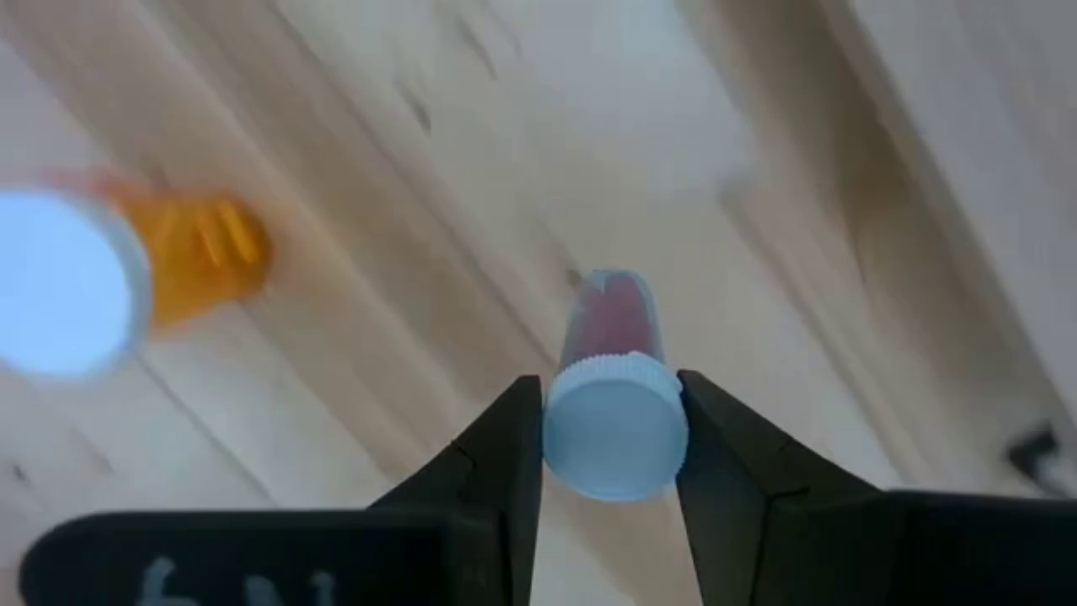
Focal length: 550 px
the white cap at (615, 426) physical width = 2cm.
